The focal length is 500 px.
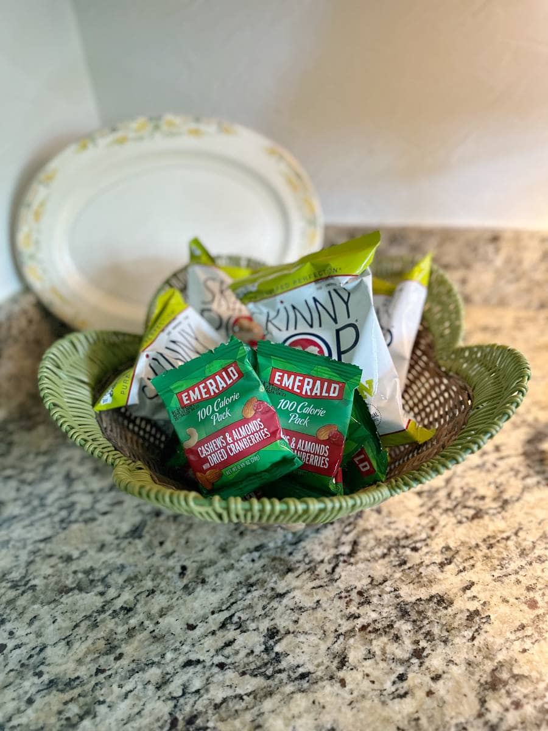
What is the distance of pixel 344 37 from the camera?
79 centimetres

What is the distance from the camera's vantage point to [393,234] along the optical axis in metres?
0.93

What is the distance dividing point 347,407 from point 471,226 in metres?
0.57

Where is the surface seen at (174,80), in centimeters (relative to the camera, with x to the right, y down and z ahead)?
(-17, -50, 88)

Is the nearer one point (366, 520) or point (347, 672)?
point (347, 672)

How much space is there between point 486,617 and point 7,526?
21.2 inches

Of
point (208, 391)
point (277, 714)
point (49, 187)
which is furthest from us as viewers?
point (49, 187)

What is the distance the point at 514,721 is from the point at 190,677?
27cm

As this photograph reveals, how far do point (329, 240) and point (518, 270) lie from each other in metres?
0.35

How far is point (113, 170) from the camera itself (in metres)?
0.84

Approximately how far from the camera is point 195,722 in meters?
0.42

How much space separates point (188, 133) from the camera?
82cm

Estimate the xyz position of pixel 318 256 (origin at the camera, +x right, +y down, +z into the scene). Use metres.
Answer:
(0.05, -0.13, 0.62)

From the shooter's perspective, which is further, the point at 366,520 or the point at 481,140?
the point at 481,140

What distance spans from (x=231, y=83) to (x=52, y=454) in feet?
2.21

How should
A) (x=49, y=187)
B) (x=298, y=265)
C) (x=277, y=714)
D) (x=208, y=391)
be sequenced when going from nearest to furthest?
(x=277, y=714)
(x=208, y=391)
(x=298, y=265)
(x=49, y=187)

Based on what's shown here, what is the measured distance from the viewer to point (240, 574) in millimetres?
541

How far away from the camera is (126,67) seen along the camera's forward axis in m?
0.89

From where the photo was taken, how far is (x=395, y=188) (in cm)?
90

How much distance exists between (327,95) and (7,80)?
50 cm

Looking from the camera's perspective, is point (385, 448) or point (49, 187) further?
point (49, 187)

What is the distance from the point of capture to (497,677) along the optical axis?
0.44m

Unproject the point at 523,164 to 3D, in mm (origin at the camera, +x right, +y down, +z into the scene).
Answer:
(419, -338, 849)
